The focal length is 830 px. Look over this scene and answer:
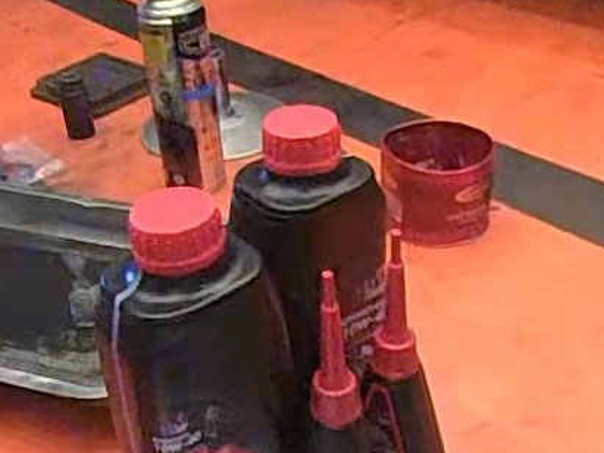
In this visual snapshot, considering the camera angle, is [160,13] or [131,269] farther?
[160,13]

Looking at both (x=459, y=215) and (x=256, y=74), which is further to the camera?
(x=256, y=74)

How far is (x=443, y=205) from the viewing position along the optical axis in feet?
2.431

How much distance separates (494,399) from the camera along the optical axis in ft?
1.991

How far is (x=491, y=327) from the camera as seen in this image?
678mm

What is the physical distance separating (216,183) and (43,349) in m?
0.301

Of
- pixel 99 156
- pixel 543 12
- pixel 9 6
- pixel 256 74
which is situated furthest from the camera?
pixel 9 6

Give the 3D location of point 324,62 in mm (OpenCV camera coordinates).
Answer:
(30, -224, 1134)

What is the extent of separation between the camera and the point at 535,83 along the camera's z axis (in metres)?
1.050

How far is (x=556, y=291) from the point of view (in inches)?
28.17

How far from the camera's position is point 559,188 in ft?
2.819

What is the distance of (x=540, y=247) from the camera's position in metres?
0.763

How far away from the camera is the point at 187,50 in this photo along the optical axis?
804mm

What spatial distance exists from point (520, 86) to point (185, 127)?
1.458ft

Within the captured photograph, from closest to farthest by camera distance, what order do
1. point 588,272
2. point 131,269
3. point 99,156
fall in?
point 131,269 < point 588,272 < point 99,156

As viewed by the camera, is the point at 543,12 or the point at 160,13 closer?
the point at 160,13

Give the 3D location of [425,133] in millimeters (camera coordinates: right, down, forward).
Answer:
(116, -88, 789)

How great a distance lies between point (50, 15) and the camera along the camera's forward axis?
1.474 metres

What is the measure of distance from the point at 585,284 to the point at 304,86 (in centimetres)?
52.9

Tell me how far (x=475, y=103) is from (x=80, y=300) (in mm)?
538

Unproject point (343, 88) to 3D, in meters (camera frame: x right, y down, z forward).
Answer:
(0.056, -0.188, 1.140)

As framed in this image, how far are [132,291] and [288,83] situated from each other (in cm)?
78.7

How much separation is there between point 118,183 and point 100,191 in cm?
2.2
